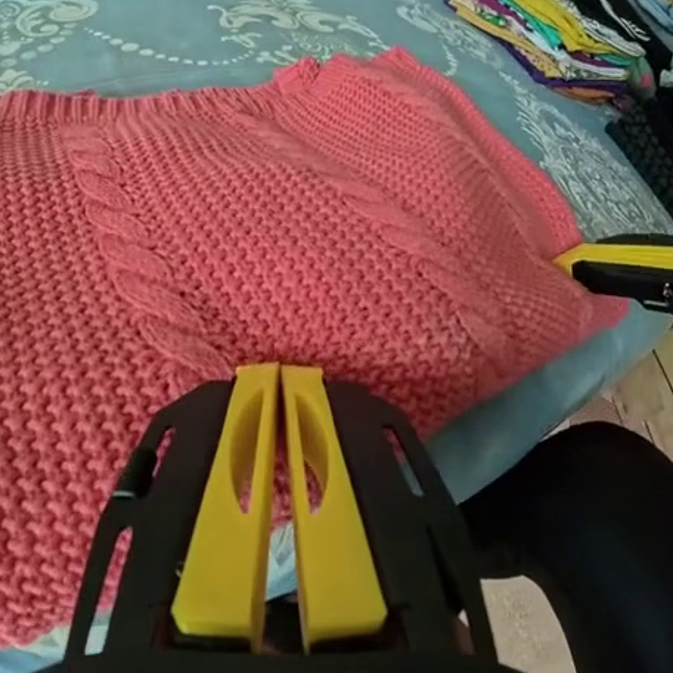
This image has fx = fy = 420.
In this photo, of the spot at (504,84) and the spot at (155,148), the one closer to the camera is the spot at (155,148).
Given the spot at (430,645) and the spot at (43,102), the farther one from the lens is the spot at (43,102).
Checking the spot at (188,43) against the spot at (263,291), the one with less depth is the spot at (263,291).
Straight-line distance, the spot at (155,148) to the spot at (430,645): 12 inches.
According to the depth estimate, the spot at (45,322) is 7 inches from the camera.
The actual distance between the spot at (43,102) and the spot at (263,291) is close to 10 inches.
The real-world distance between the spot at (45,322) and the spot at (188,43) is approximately 17 inches.
